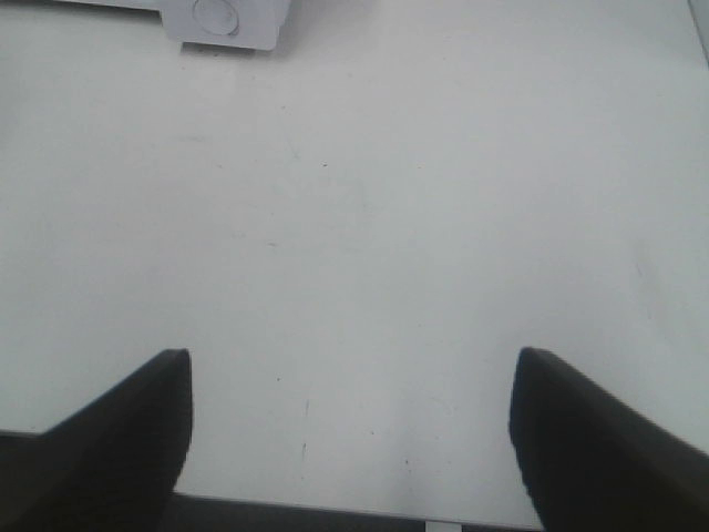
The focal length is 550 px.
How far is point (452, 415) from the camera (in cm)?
33.5
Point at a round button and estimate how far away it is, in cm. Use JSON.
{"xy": [217, 17], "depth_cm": 44.0}
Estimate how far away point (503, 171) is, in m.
0.44
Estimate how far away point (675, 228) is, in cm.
41.5
